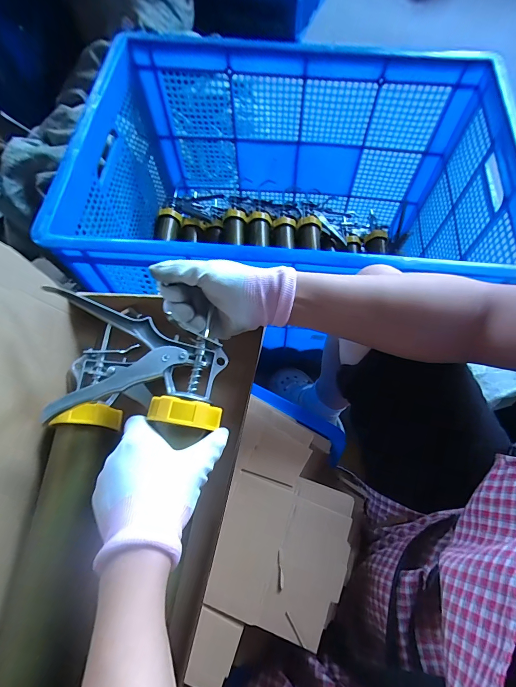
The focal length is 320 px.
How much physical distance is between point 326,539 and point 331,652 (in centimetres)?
13.0

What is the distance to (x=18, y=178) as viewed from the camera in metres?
0.80

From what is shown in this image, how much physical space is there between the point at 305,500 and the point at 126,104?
0.90m

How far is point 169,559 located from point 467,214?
862 mm

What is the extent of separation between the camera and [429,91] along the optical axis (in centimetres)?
78.0

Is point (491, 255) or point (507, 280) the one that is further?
point (491, 255)

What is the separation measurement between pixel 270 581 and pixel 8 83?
1.79m

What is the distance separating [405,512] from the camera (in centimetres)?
36.5

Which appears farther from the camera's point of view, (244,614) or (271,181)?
(271,181)

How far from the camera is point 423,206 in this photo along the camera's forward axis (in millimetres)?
971

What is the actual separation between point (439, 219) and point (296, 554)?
892 millimetres

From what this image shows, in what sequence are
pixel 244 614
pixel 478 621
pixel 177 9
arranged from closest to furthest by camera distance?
pixel 478 621, pixel 244 614, pixel 177 9

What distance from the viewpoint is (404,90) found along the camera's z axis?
2.602 feet

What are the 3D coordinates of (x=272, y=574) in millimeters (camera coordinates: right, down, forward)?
(15, 244, 316)

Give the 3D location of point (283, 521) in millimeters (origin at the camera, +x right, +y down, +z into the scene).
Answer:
(28, 200, 339)

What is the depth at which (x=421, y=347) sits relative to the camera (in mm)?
335

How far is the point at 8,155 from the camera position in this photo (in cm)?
79.5

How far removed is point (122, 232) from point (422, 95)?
75.3 cm

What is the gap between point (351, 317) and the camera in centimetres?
33.4

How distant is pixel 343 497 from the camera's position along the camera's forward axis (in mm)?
353

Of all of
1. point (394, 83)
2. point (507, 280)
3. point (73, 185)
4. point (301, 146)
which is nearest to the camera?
point (507, 280)

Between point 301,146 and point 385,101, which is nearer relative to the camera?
point 385,101

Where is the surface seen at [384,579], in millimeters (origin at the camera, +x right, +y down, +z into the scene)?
(126, 238, 296)
